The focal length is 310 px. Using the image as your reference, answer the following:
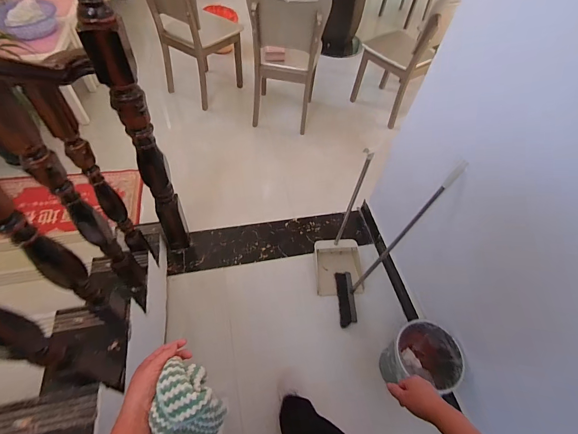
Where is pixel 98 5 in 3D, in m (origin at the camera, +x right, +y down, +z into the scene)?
(-0.434, -0.480, 0.705)

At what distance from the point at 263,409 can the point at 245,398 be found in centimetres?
7.9

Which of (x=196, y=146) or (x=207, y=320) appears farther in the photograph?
(x=196, y=146)

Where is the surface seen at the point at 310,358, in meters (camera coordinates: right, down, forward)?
(0.085, 0.562, 1.229)

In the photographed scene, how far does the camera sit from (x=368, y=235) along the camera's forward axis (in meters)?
1.642

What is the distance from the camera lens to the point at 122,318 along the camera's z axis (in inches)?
33.75

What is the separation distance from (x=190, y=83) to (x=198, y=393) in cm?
209.0

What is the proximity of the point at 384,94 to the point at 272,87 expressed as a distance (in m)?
0.775

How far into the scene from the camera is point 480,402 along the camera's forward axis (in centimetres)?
100.4

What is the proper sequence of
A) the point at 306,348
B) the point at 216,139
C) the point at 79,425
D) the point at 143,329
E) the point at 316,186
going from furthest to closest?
the point at 216,139 → the point at 316,186 → the point at 306,348 → the point at 143,329 → the point at 79,425

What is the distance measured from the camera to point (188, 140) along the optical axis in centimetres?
216.3

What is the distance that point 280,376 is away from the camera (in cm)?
119.6

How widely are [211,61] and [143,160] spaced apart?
4.577ft

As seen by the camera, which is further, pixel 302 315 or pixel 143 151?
pixel 302 315

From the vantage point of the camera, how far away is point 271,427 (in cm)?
110.6

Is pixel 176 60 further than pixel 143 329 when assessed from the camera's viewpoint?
Yes

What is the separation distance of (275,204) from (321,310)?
0.646 meters

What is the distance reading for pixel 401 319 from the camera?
1.374m

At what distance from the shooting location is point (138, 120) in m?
0.931

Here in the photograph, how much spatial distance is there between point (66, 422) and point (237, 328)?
719 millimetres

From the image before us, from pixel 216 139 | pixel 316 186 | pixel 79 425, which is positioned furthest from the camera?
pixel 216 139

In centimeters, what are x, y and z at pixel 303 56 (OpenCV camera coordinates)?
(7.9, -88.0, 169.6)

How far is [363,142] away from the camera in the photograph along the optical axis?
214.0cm
